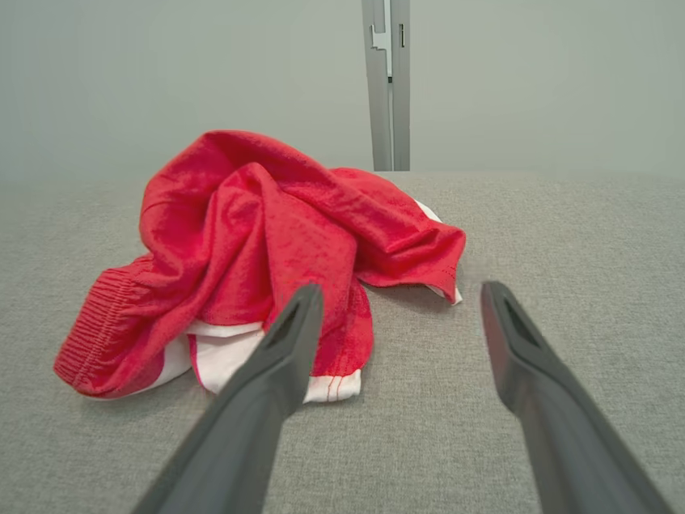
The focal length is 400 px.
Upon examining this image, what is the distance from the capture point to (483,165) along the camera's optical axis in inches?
30.28

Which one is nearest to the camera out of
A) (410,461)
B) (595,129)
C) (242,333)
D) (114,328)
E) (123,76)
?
(410,461)

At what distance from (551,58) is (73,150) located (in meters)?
0.987

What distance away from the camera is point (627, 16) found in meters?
0.584

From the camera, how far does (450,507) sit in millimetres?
177

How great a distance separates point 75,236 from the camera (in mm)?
405

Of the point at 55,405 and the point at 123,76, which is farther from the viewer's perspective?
the point at 123,76

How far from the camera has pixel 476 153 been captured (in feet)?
2.489

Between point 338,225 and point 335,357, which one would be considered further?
point 338,225

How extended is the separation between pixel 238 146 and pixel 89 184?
0.366 metres

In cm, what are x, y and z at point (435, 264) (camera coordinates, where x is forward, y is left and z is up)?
(26.8, -6.4, -0.5)

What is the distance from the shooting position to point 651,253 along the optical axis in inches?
11.91

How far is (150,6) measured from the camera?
73.0cm

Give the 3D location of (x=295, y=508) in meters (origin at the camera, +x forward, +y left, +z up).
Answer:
(0.187, 0.022, -0.117)

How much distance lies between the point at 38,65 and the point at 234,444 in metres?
1.046

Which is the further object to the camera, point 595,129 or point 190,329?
point 595,129

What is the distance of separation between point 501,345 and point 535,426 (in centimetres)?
1.9

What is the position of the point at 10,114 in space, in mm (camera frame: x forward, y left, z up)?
(909, 708, 305)

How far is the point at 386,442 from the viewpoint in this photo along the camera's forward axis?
0.203 meters

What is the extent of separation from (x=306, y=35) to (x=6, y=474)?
703 millimetres

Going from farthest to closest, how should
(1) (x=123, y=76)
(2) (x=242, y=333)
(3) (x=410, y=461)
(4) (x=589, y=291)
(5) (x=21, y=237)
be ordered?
(1) (x=123, y=76) → (5) (x=21, y=237) → (4) (x=589, y=291) → (2) (x=242, y=333) → (3) (x=410, y=461)

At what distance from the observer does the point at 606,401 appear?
0.203 m

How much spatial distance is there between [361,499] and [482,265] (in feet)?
0.621
